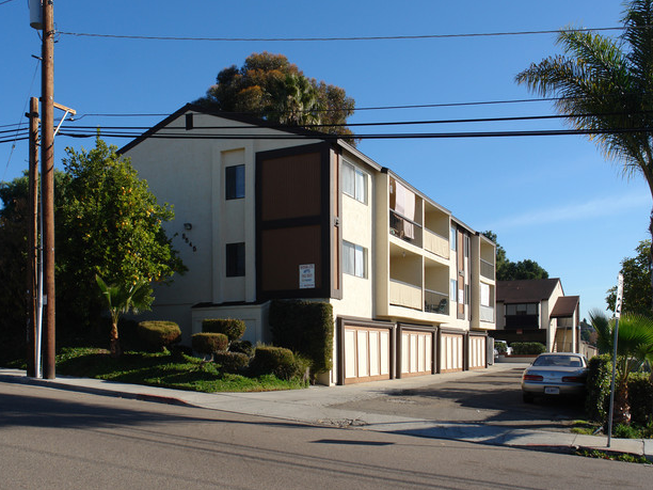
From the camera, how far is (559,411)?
16.4 metres

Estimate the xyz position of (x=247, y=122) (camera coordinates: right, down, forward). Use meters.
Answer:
(-2.91, -4.50, 24.01)

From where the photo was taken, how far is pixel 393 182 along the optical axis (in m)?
27.0

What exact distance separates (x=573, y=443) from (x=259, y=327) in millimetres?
12358

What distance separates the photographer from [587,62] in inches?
610

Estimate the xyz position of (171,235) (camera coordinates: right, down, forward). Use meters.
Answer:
(-6.12, -0.38, 25.84)

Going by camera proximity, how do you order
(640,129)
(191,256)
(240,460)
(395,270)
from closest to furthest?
(240,460), (640,129), (191,256), (395,270)

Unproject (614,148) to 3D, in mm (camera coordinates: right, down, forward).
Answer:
(6955, -2323, 15728)

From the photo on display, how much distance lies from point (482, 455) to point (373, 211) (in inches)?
641

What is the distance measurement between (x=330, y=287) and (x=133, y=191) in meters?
7.29

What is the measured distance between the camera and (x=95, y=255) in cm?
2107

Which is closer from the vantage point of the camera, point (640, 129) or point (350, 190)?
point (640, 129)

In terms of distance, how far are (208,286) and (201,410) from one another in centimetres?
1083

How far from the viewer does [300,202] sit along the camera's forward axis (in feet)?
74.9

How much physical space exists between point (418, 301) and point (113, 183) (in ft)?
45.7

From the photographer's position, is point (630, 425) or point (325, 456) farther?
point (630, 425)

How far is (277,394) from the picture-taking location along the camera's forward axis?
58.1 ft

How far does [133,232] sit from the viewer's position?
21.4 meters

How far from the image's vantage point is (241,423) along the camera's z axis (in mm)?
12337

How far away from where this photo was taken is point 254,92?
3893 centimetres

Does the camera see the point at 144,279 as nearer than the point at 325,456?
No

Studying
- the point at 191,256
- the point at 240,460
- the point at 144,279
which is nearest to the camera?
the point at 240,460

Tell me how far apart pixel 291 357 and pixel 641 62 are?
12.2 metres
